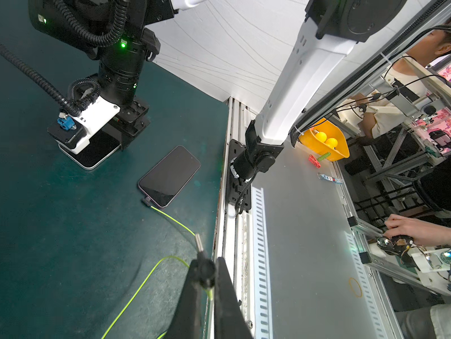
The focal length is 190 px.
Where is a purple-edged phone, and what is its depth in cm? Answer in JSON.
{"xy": [161, 184], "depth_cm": 38.8}
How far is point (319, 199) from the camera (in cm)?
64.2
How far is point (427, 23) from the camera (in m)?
0.47
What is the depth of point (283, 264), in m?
0.43
